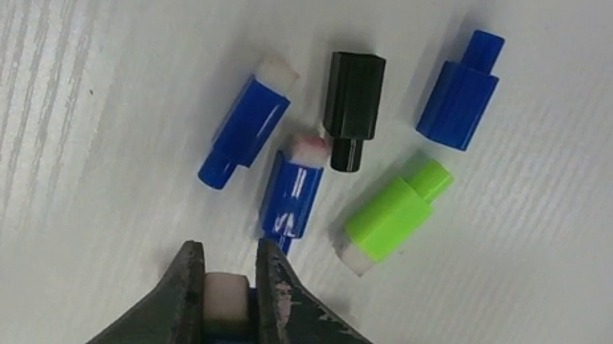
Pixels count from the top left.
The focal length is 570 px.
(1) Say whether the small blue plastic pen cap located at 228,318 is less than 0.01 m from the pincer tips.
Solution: no
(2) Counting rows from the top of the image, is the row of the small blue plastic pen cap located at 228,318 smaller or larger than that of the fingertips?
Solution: larger
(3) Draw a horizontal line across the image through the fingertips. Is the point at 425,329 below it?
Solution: yes
